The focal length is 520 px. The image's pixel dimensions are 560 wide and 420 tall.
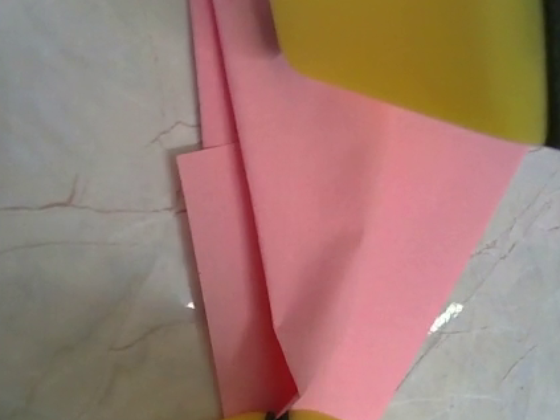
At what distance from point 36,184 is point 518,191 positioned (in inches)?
4.49

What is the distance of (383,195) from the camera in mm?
102

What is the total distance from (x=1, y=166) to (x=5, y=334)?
0.021m

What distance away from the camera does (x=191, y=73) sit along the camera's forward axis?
0.248 ft

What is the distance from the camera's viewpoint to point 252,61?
8.1cm

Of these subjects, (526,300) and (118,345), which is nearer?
(118,345)

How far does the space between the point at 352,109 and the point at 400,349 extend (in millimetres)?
54

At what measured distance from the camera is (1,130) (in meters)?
0.061

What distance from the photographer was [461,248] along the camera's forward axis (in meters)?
0.122

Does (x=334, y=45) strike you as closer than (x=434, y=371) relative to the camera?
Yes

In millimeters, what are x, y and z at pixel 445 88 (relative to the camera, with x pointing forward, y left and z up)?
(54, -17, 12)

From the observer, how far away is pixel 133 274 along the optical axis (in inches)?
2.89

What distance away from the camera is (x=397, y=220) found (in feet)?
0.349

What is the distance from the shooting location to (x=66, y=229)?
0.067m

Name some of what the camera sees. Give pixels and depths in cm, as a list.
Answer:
- paper (343, 213): 9.5 cm
- table (13, 119): 6.2 cm

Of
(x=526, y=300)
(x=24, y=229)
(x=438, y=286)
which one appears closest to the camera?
(x=24, y=229)

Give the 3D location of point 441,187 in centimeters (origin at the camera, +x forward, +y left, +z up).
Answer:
(11.5, -3.5, 0.5)
